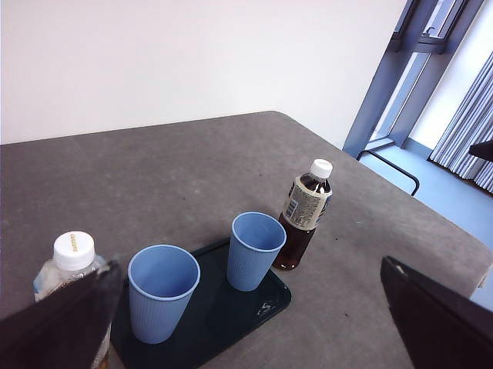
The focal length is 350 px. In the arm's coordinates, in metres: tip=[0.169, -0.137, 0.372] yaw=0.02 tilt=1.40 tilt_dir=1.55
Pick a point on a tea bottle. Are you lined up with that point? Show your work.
Tea bottle: at (303, 211)
Going straight down, the gripper lands: below the picture
Gap right in the picture ≈ 0.128 m
Gap up in the picture ≈ 0.363 m
Picture right, in the arm's axes = (cos(yaw), sin(yaw)) = (cos(0.02), sin(0.02)) = (1.000, 0.020)
Picture up, in the arm's axes = (-sin(yaw), cos(yaw)) = (-0.020, 1.000)
Move = gap right · picture right + gap up · picture up = 0.128 · (1.000, 0.020) + 0.363 · (-0.020, 1.000) = (0.121, 0.366) m
New position = tip + move = (0.169, -0.137) + (0.121, 0.366) = (0.290, 0.229) m
Length of the move = √(0.121² + 0.366²) = 0.385 m
Lined up (within 0.02 m)? 0.385 ≥ 0.02, so no
